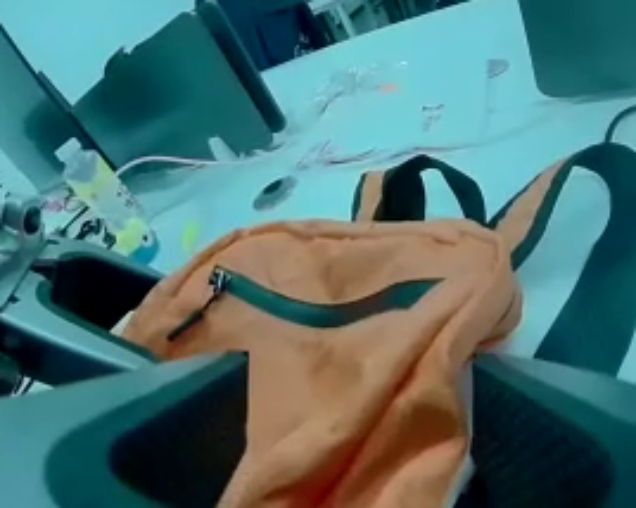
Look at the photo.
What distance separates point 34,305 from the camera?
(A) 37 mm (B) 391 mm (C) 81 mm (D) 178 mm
D
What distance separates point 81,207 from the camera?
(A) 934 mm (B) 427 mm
A
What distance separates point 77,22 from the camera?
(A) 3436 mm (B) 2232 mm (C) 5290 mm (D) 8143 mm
B
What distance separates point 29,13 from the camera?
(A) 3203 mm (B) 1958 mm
B
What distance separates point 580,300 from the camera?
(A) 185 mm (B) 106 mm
A
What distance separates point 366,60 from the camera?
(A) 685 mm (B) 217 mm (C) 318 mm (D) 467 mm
A
